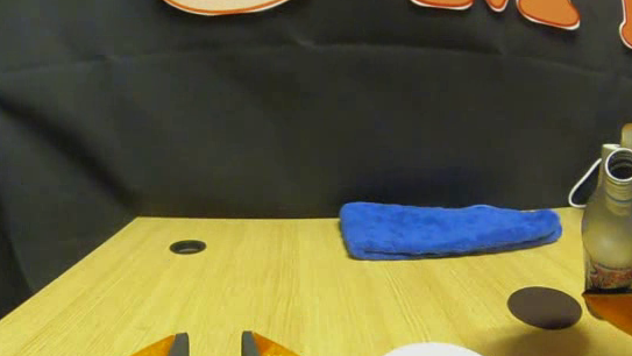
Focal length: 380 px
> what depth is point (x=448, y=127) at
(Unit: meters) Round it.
0.60 meters
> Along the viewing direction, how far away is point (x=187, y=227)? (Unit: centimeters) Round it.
60 centimeters
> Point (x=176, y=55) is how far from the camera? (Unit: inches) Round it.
21 inches
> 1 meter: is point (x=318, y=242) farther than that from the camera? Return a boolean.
false
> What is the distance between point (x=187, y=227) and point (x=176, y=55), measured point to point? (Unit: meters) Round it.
0.33 meters
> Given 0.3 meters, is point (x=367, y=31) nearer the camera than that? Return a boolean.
false
